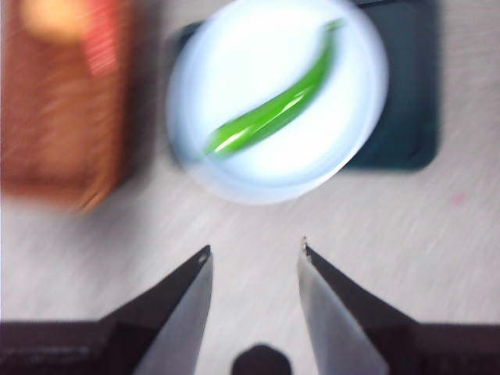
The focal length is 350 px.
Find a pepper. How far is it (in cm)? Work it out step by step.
Location: (251, 128)
Opposite edges: (222, 156), (334, 48)
Size in the image = √((334 - 222)² + (156 - 48)²) = 156 px
Real size ≈ 14.3 cm
Distance from the camera = focal length · real size / size in the image = 350 · 14.3 / 156 = 32.1 cm
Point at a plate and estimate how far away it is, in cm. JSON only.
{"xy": [258, 46], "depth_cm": 35.4}
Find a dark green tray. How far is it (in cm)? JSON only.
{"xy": [403, 141], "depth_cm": 30.0}
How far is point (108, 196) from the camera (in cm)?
42.1
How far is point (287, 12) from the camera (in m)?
0.343
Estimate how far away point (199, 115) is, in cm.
36.4
